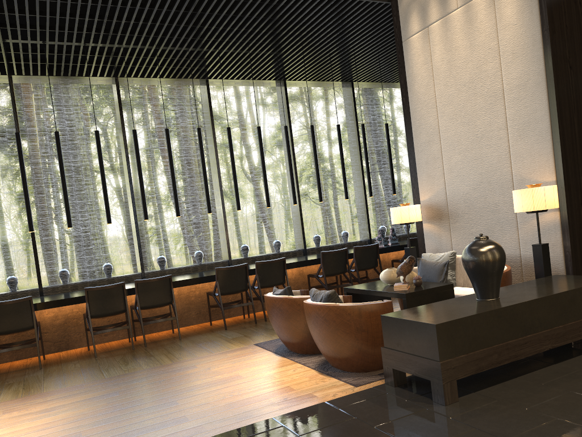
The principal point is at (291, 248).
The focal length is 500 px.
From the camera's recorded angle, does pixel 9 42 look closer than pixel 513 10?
No

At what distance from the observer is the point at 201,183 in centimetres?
866

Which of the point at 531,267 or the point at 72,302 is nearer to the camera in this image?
the point at 531,267

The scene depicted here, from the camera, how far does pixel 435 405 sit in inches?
125

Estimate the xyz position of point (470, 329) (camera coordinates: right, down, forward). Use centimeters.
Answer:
(117, 53, 328)

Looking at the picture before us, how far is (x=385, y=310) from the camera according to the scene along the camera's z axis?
3994 millimetres

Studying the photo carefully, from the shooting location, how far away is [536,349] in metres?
3.52

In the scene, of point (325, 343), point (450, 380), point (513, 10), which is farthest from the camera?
point (513, 10)

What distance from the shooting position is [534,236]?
5.04m

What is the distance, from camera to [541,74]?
475cm

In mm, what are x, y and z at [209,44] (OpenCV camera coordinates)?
(-1255, -3131, 7742)

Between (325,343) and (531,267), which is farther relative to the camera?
(531,267)

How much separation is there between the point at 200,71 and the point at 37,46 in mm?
2774

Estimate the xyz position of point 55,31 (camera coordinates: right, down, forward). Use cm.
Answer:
(-285, -262, 610)

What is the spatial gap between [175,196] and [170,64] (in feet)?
7.18

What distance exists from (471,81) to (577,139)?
131 centimetres

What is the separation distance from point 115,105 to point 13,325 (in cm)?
399

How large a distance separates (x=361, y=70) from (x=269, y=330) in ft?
18.0

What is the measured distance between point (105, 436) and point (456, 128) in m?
4.74

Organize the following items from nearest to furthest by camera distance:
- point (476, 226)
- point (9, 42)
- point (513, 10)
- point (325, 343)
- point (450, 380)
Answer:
1. point (450, 380)
2. point (325, 343)
3. point (513, 10)
4. point (476, 226)
5. point (9, 42)

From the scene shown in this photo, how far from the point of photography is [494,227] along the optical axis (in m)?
5.46

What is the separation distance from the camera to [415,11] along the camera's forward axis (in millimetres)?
6103

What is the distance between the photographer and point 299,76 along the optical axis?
926 centimetres
